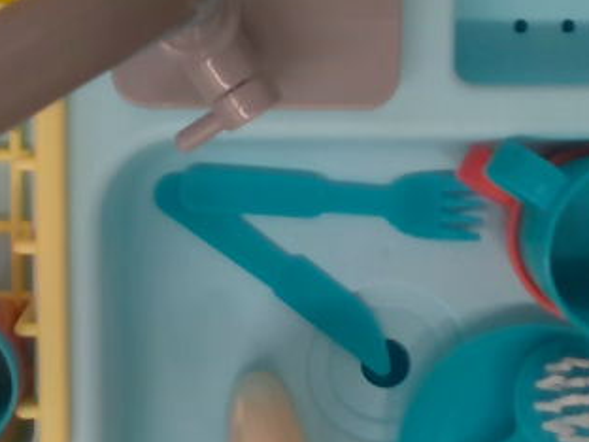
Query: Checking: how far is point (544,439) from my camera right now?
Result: Point (544,439) sits about 40.1 cm away.
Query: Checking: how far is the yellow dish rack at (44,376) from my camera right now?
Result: The yellow dish rack at (44,376) sits about 34.5 cm away.
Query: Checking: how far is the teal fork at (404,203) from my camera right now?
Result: The teal fork at (404,203) sits about 41.5 cm away.
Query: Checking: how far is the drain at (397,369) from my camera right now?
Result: The drain at (397,369) sits about 42.6 cm away.
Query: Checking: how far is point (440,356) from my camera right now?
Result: Point (440,356) sits about 42.5 cm away.
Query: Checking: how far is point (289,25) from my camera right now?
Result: Point (289,25) sits about 33.0 cm away.
